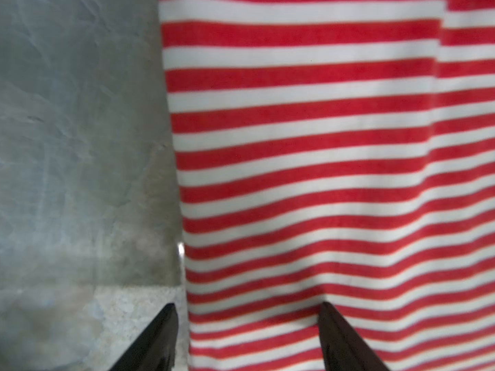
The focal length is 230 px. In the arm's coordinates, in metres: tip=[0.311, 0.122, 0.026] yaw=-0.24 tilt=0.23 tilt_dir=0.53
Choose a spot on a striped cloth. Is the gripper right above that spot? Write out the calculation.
Striped cloth: pixel (374, 103)
Spot straight below the gripper: (243, 302)
Offset right in the picture ≈ 0.040 m
Offset up in the picture ≈ 0.078 m
Picture right, in the arm's axes = (cos(yaw), sin(yaw)) = (cos(-0.24), sin(-0.24)) = (0.971, -0.238)
Picture up, in the arm's axes = (-sin(yaw), cos(yaw)) = (0.238, 0.971)
Move = offset right × picture right + offset up × picture up = 0.040 × (0.971, -0.238) + 0.078 × (0.238, 0.971) = (0.057, 0.066) m
Goal = tip + move = (0.311, 0.122) + (0.057, 0.066) = (0.368, 0.188) m
Length of the move = √(0.057² + 0.066²) = 0.087 m
Lined up (within 0.02 m)? 0.087 ≥ 0.02, so no
